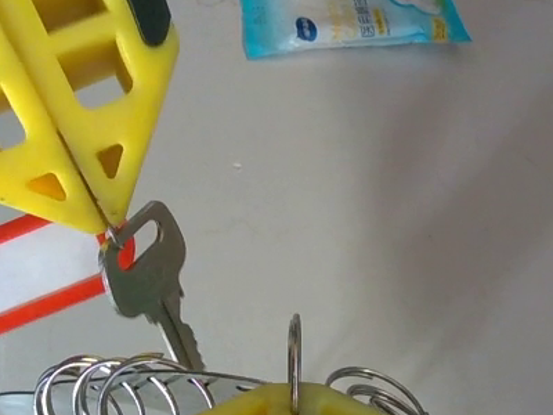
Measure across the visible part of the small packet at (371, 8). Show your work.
Actual size ≈ 17.2 cm
Edge pixels: (244, 19), (452, 2)
Size in the image = √((452 - 244)² + (19 - 2)²) = 209 px
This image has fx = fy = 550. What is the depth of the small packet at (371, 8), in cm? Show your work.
Depth = focal length · actual size / size in the image = 550 · 17.2 / 209 = 45.3 cm
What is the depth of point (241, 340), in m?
0.296
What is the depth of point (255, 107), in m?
0.382
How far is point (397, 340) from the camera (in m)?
0.308
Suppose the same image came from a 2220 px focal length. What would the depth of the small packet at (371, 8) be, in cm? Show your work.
Depth = focal length · actual size / size in the image = 2220 · 17.2 / 209 = 182.7 cm
